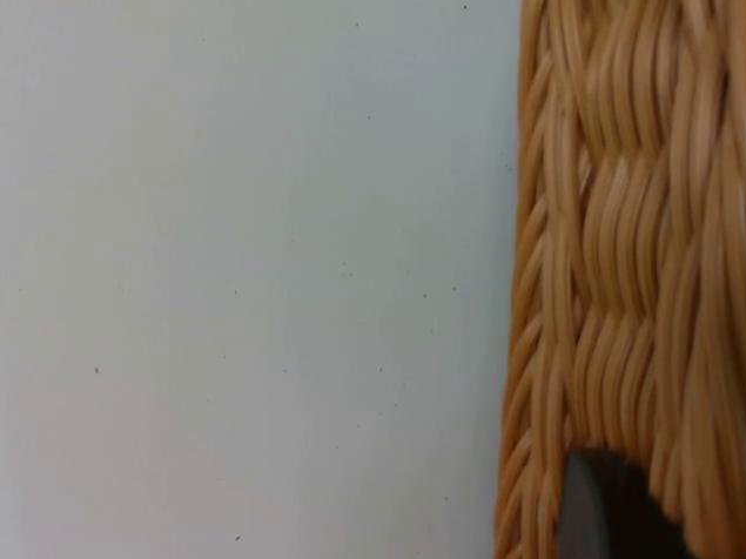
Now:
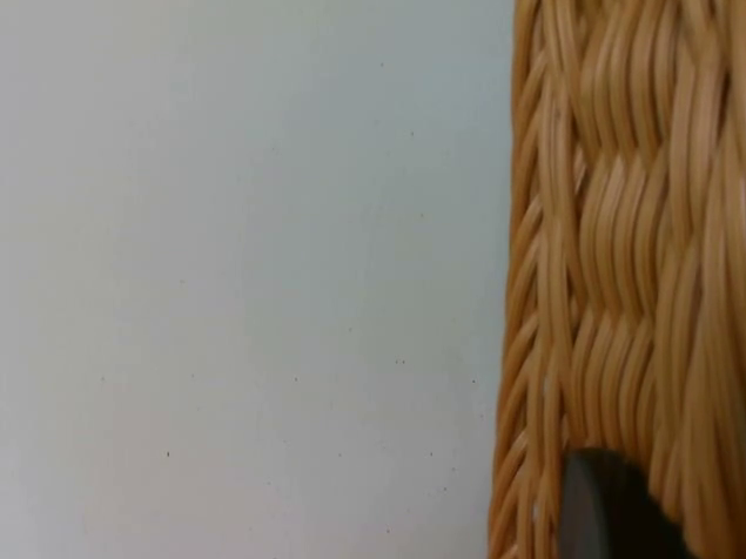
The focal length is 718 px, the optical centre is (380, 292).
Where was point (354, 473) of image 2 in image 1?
[299, 385]
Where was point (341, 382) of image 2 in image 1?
[283, 292]
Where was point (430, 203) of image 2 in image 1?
[377, 102]
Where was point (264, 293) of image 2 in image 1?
[197, 196]
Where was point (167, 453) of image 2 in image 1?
[96, 366]
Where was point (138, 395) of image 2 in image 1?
[59, 304]
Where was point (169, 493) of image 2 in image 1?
[100, 408]
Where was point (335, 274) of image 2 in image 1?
[274, 177]
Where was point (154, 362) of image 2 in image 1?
[76, 269]
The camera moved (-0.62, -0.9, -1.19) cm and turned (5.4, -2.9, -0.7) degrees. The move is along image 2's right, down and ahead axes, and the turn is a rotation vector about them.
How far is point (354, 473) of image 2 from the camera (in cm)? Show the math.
In image 1: (299, 385)
Lens distortion: small
Corrected for the turn = (299, 385) rotated by (-5.4, 2.9, 0.7) degrees = (333, 454)
Shift in x = 333 - 354 = -21 px
Pixels from centre = 333 - 380 = -47 px
Depth = (focal length * move right - pixels from centre * move ahead) / shift = (718 * (-0.62) - (-47) * (-1.19)) / (-21) = (-445.16 - 55.93) / (-21) = -501.09 / (-21) = 23.9 cm
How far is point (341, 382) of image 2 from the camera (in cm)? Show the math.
In image 1: (283, 292)
Lens distortion: small
Corrected for the turn = (283, 292) rotated by (-5.4, 2.9, 0.7) degrees = (319, 359)
Shift in y = 359 - 382 = -23 px
Pixels from centre = 359 - 292 = 67 px
Depth = (focal length * move down - pixels from centre * move ahead) / shift = (718 * (-0.9) - 67 * (-1.19)) / (-23) = (-646.2 - (-79.73)) / (-23) = -566.47 / (-23) = 24.6 cm
